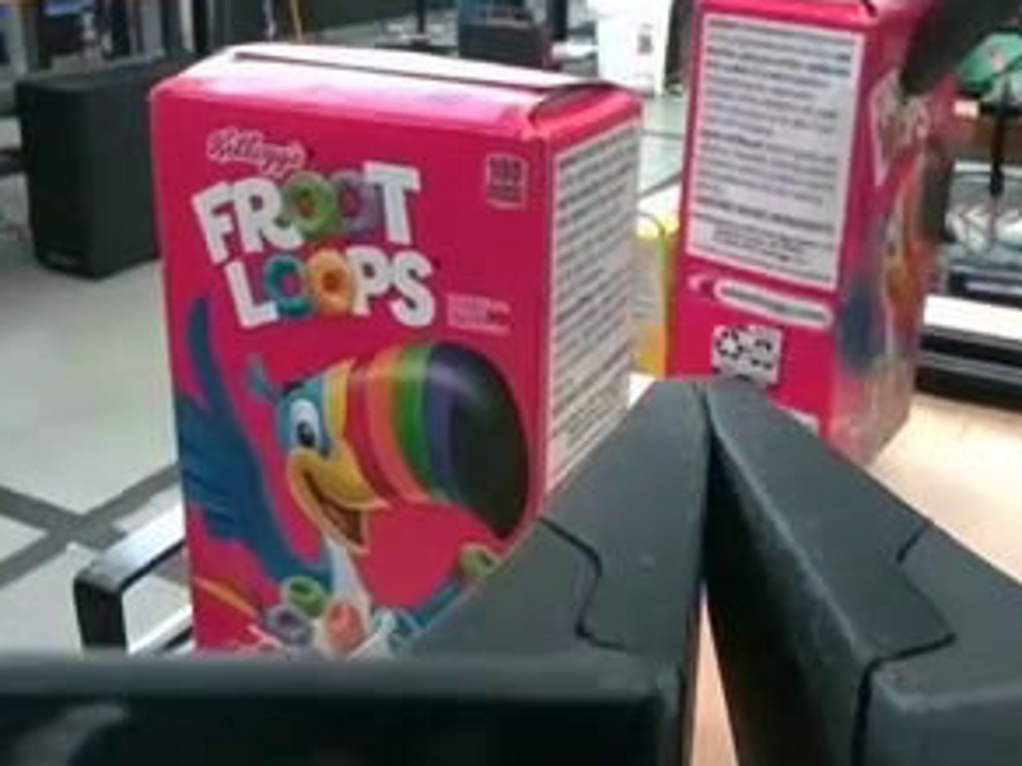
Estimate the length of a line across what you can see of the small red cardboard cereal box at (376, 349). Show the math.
True size ≈ 8.5 cm
Endpoints: (173, 349), (628, 349)
Size in pixels = 628 − 173 = 455 px
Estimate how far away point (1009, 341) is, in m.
0.767
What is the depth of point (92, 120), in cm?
301.6
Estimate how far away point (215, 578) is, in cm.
22.3
